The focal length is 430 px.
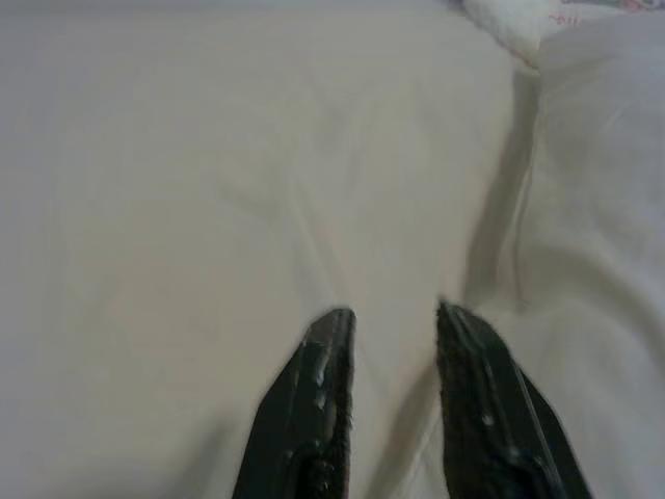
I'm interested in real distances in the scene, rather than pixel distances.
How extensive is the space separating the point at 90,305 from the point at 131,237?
0.193 ft

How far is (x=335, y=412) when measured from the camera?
76 millimetres

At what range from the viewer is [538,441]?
0.223 ft

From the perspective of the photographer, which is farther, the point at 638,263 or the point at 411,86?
the point at 411,86

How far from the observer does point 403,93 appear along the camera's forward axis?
1.579ft

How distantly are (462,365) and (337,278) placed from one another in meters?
0.22

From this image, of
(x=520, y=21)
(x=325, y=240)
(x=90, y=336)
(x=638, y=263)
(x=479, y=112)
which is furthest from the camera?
(x=520, y=21)

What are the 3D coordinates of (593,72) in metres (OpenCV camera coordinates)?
(0.238, -0.164, 0.387)

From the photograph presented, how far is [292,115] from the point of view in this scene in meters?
0.43

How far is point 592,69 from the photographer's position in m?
0.39

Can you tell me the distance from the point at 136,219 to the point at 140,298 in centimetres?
7.4

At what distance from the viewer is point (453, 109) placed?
0.47 metres

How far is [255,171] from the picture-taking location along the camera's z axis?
1.202 feet

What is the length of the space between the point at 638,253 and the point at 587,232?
3.7 centimetres

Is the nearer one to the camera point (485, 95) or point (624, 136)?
point (624, 136)

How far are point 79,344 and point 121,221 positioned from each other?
0.10 meters

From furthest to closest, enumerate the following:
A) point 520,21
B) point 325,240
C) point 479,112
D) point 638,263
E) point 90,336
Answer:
point 520,21
point 479,112
point 325,240
point 90,336
point 638,263

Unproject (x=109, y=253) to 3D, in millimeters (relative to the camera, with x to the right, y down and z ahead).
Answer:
(-160, 3, 297)

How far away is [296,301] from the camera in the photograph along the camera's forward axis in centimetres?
28.4

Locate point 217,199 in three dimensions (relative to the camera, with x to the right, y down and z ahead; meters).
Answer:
(-0.095, -0.040, 0.340)

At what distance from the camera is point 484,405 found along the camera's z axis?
0.245 ft

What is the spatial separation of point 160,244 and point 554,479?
29.2cm

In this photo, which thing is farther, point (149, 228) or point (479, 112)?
point (479, 112)
